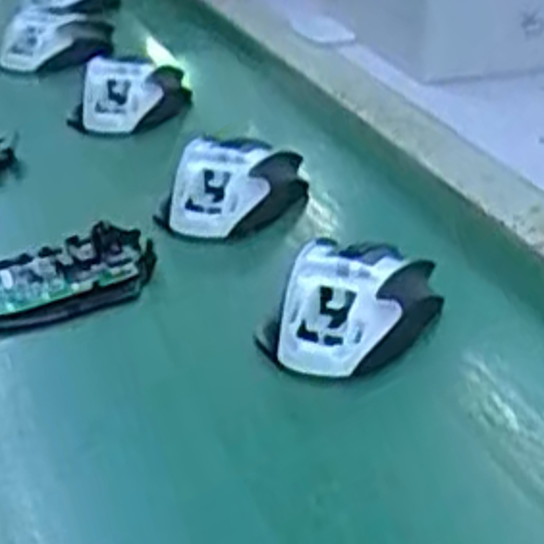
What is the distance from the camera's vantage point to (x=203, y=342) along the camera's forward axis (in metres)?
0.563

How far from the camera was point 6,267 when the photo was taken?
1.988ft

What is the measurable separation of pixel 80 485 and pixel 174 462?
0.040 m

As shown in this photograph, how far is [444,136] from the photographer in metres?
0.809

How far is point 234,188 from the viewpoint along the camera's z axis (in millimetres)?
670

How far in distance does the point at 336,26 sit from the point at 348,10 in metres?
0.018

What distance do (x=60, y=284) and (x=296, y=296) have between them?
5.39 inches

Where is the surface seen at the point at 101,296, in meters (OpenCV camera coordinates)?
(-0.089, 0.013, 0.592)

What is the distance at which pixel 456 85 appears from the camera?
2.980 feet

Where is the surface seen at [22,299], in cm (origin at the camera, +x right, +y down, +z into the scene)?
(-12.9, 1.5, 58.6)

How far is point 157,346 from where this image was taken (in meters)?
0.558

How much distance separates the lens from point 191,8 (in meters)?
1.065

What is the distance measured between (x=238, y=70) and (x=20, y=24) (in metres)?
0.246

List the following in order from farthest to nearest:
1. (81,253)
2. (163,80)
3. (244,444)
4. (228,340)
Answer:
(163,80) > (81,253) > (228,340) > (244,444)

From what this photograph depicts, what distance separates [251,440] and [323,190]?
0.865 ft

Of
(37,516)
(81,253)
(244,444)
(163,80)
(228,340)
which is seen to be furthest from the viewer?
(163,80)

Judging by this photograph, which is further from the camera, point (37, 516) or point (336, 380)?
point (336, 380)

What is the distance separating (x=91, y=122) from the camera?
810 millimetres

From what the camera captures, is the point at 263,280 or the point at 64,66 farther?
the point at 64,66

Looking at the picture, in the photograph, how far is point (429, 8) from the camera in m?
0.908

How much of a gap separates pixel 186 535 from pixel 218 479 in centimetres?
4.0

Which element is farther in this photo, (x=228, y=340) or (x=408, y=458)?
(x=228, y=340)

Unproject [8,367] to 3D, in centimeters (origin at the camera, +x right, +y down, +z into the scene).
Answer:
(-12.5, 4.5, 53.8)
